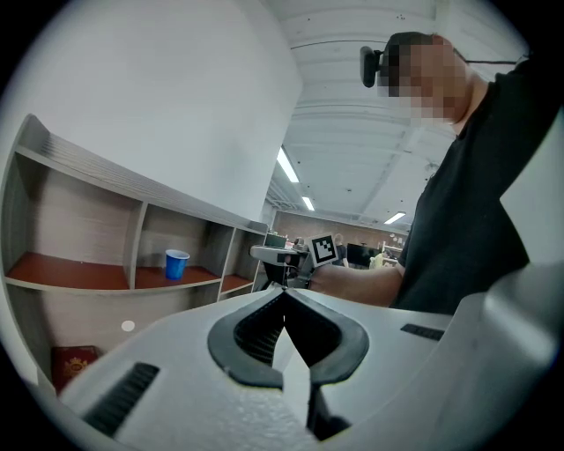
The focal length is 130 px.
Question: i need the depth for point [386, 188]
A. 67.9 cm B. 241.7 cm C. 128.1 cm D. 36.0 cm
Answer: B

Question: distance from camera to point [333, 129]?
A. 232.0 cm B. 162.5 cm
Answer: B

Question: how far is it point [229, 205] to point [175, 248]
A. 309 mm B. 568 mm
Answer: A

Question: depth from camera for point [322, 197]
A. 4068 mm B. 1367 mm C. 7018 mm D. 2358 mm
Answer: A

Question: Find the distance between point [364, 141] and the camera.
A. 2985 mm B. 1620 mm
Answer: B

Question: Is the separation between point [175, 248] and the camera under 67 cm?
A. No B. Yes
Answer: B

